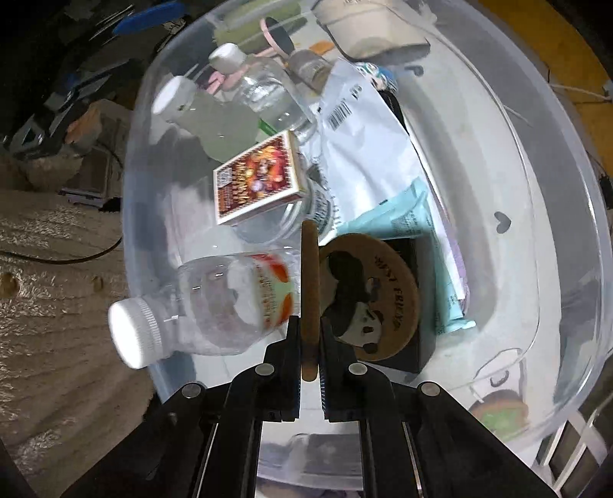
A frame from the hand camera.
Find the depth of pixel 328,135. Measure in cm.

About 25.2 centimeters.

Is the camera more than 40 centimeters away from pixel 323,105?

No

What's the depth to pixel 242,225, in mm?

Estimated at 208 millimeters.

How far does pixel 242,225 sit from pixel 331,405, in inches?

Somewhere around 6.9 inches.

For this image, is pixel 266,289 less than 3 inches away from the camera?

No

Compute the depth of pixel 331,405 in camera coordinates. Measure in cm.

I'd say 6.9 centimeters.

